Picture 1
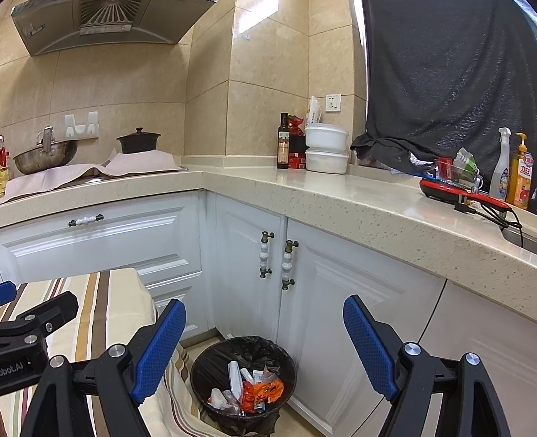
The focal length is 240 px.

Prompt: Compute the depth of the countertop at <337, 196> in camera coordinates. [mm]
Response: Roughly 370 mm from the viewpoint.

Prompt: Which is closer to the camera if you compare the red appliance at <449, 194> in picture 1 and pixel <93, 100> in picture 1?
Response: The red appliance at <449, 194> in picture 1 is the nearer one.

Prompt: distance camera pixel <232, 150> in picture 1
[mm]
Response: About 901 mm from the camera.

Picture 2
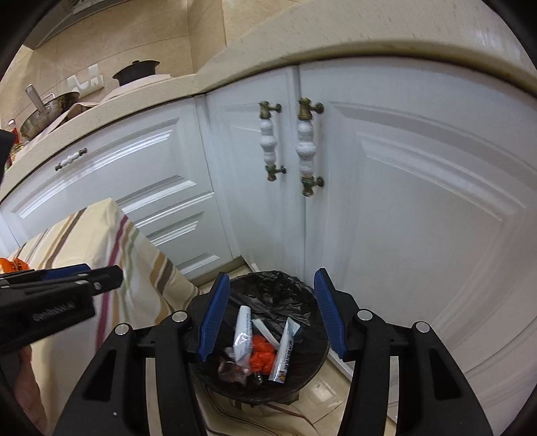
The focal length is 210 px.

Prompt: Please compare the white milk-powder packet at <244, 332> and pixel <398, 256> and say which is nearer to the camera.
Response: The nearer one is pixel <398, 256>.

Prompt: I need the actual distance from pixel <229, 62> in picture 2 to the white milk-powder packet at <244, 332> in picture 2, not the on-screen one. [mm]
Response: Around 498 mm.

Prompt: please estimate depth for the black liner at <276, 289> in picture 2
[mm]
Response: It's 436 mm away.

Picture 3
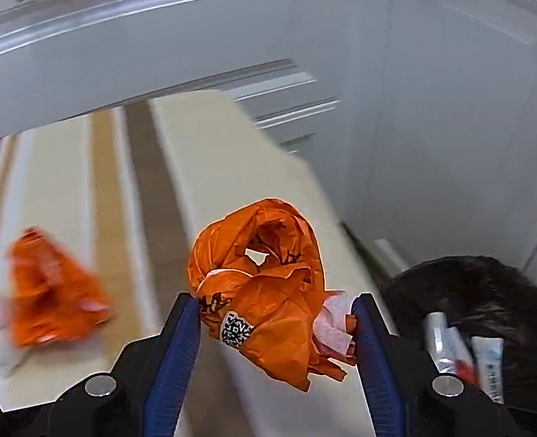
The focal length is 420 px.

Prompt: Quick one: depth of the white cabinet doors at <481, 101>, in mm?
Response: 467 mm or so.

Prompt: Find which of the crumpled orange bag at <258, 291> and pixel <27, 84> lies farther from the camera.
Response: It's pixel <27, 84>.

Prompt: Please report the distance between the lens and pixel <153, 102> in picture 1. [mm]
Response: 1061 mm, roughly.

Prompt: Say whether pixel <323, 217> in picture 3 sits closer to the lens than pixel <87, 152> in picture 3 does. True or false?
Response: true

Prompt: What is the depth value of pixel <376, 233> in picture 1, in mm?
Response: Approximately 315 mm.

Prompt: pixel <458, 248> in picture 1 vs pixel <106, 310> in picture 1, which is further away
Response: Pixel <106, 310> in picture 1 is the farther one.

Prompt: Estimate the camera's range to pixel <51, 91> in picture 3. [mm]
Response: Roughly 463 mm from the viewpoint.

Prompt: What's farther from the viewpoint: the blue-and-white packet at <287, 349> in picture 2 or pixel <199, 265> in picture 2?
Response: Pixel <199, 265> in picture 2 lies farther out.

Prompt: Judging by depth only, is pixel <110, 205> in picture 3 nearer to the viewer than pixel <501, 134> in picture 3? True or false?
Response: true

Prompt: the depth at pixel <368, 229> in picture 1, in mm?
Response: I'd say 326 mm.

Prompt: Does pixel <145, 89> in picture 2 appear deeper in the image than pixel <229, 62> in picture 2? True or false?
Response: true

